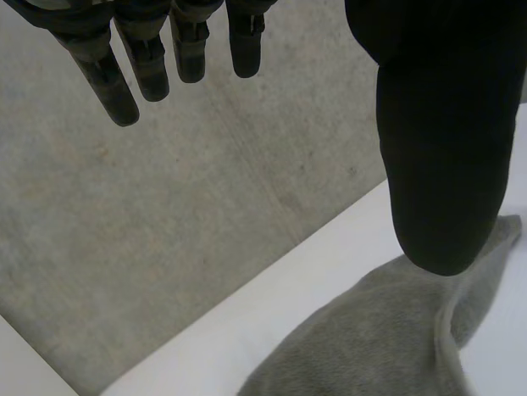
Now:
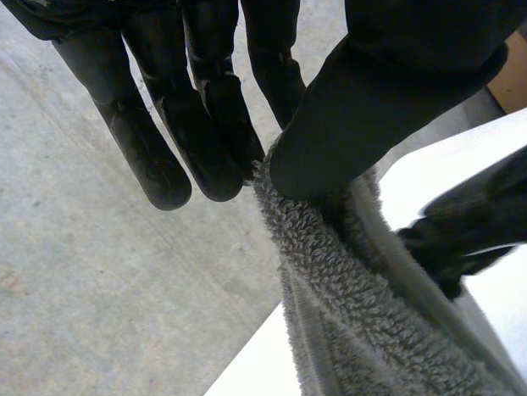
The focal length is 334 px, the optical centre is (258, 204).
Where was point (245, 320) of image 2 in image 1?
[291, 233]
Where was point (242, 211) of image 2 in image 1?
[311, 132]
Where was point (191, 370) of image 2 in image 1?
[238, 263]
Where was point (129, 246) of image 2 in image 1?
[204, 142]
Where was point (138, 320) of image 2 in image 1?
[202, 209]
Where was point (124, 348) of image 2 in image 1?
[187, 231]
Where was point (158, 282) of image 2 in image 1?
[223, 181]
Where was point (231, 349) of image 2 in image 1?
[274, 254]
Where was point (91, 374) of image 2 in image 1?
[158, 245]
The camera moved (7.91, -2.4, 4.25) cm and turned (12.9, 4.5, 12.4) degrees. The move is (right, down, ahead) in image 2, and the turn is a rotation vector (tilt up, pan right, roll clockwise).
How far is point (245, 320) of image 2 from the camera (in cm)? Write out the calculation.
Match in image 1: (291, 233)
Lens distortion: small
Corrected for the turn = (291, 233) rotated by (-12.9, -4.5, -12.4) degrees = (280, 305)
Disparity in x = 280 - 245 = 35 px
Pixels from centre = 280 - 258 = 22 px
Depth = (focal length · move right - pixels from centre · move ahead) / disparity = (334 · 7.91 - 22 · 4.25) / 35 = (2641.94 - 93.5) / 35 = 2548.44 / 35 = 72.8 cm
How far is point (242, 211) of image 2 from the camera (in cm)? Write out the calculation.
Match in image 1: (311, 132)
Lens distortion: small
Corrected for the turn = (311, 132) rotated by (-12.9, -4.5, -12.4) degrees = (275, 201)
Disparity in x = 275 - 242 = 33 px
Pixels from centre = 275 - 258 = 17 px
Depth = (focal length · move right - pixels from centre · move ahead) / disparity = (334 · 7.91 - 17 · 4.25) / 33 = (2641.94 - 72.25) / 33 = 2569.69 / 33 = 77.9 cm
